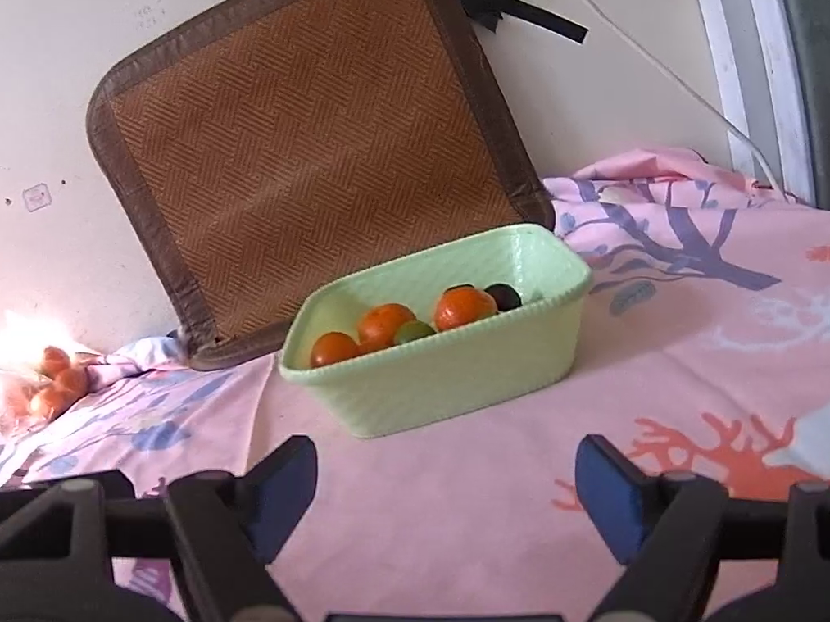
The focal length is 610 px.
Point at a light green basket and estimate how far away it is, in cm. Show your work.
Pixel: (496, 359)
Opposite edges: (288, 379), (588, 288)
Size in the image = √((588 - 288)² + (379 - 288)²) = 313 px
Physical size ≈ 15.6 cm
Depth = focal length · physical size / size in the image = 610 · 15.6 / 313 = 30.4 cm
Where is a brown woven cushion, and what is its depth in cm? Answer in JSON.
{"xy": [318, 130], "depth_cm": 55.8}
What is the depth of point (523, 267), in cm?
43.5
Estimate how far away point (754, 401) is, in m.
0.254
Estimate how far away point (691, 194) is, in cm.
55.9
